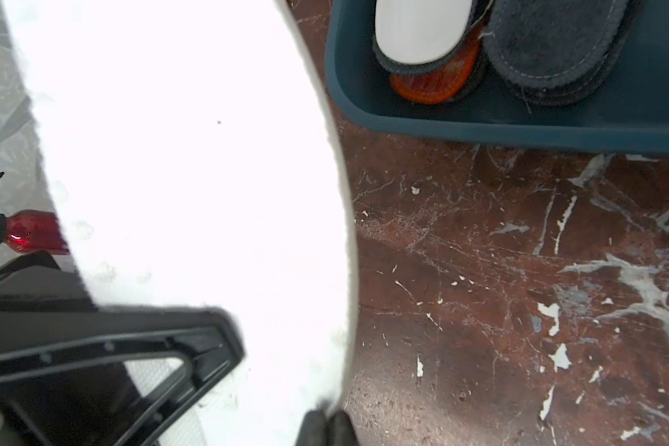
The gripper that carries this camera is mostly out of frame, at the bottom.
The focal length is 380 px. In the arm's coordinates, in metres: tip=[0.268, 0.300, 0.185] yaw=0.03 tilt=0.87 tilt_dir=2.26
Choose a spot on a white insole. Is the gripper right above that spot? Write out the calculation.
White insole: pixel (197, 173)
Where the gripper would land: (491, 345)
Offset right in the image ≈ -0.014 m
Offset up in the image ≈ 0.056 m
Image right, in the arm's axes = (cos(yaw), sin(yaw)) = (cos(0.03), sin(0.03)) = (1.000, 0.030)
Image up, in the arm's axes = (-sin(yaw), cos(yaw)) = (-0.030, 1.000)
Move = offset right × image right + offset up × image up = -0.014 × (1.000, 0.030) + 0.056 × (-0.030, 1.000) = (-0.016, 0.056) m
Target = tip + move = (0.268, 0.300) + (-0.016, 0.056) = (0.252, 0.356) m
Distance to move = √((-0.016)² + 0.056²) = 0.058 m
Lined up (within 0.02 m)? 0.058 ≥ 0.02, so no
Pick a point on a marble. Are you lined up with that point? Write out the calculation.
Marble: pixel (615, 361)
Where the gripper would land: (491, 345)
Offset right in the image ≈ 0.060 m
Offset up in the image ≈ -0.002 m
Image right, in the arm's axes = (cos(yaw), sin(yaw)) = (cos(0.03), sin(0.03)) = (1.000, 0.030)
Image up, in the arm's axes = (-sin(yaw), cos(yaw)) = (-0.030, 1.000)
Move = offset right × image right + offset up × image up = 0.060 × (1.000, 0.030) + (-0.002) × (-0.030, 1.000) = (0.060, 0.000) m
Target = tip + move = (0.268, 0.300) + (0.060, 0.000) = (0.328, 0.300) m
Distance to move = √(0.060² + 0.000²) = 0.060 m
Lined up (within 0.02 m)? 0.060 ≥ 0.02, so no
